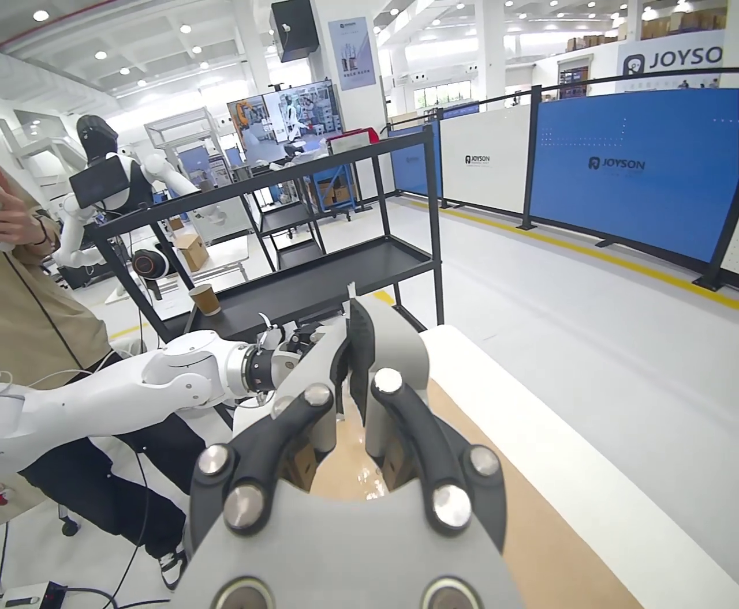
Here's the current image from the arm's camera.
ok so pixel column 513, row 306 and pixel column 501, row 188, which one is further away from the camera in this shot Pixel column 501, row 188.
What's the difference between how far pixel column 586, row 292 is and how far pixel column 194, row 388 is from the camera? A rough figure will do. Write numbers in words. One hundred twenty-two centimetres.
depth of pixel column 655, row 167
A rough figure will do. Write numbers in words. One hundred fifty centimetres.
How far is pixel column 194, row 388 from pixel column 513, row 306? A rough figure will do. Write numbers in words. One hundred sixty-eight centimetres.
